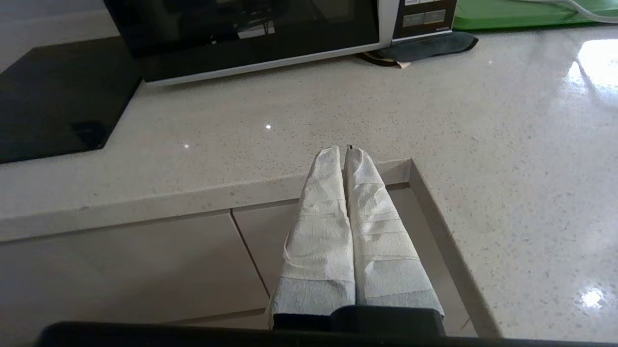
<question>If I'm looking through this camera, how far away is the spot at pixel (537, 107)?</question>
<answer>Approx. 381 millimeters.</answer>
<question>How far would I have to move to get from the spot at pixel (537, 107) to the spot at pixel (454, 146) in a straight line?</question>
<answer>Approx. 138 millimeters.</answer>
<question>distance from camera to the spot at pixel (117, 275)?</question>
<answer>Approx. 408 millimeters.</answer>
